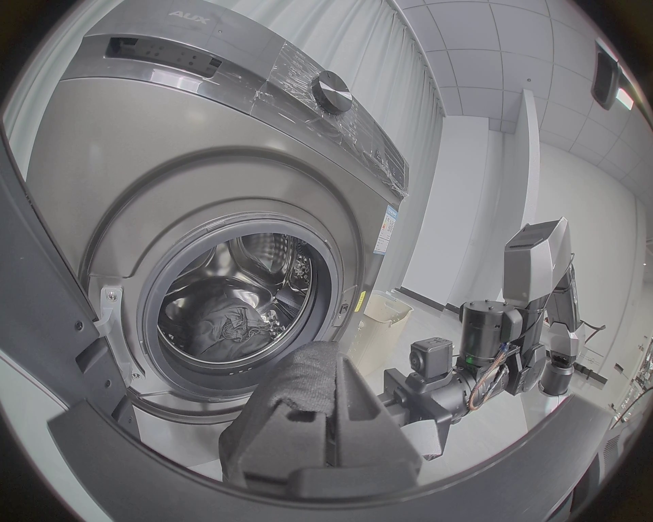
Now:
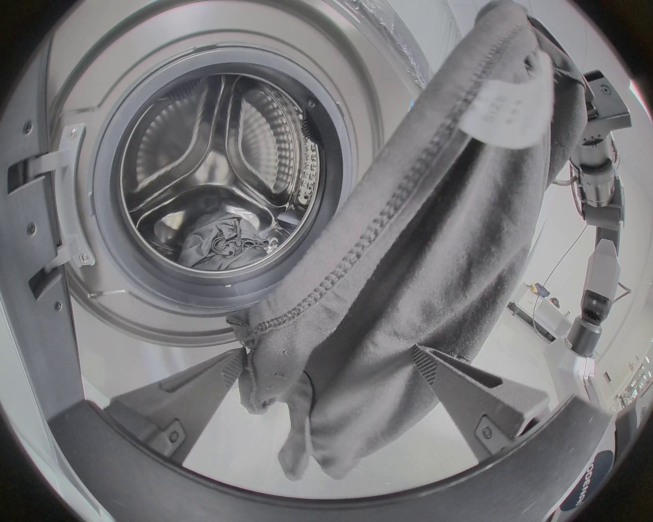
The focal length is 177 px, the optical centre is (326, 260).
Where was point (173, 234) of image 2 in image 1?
[182, 312]
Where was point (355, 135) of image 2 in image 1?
[340, 253]
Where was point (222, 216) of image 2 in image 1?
[229, 305]
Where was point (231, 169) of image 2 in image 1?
[233, 259]
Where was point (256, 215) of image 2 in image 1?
[256, 293]
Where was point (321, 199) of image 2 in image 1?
[314, 297]
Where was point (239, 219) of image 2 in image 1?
[244, 308]
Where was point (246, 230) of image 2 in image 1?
[251, 319]
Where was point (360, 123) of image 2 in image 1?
[343, 244]
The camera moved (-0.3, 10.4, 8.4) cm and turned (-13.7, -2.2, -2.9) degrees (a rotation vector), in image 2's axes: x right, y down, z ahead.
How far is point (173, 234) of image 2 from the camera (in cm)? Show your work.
Match in image 1: (182, 312)
Lens distortion: too large to triangulate
Depth ≈ 37.7 cm
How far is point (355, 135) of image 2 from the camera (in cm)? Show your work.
Match in image 1: (340, 253)
Lens distortion: too large to triangulate
Depth ≈ 23.9 cm
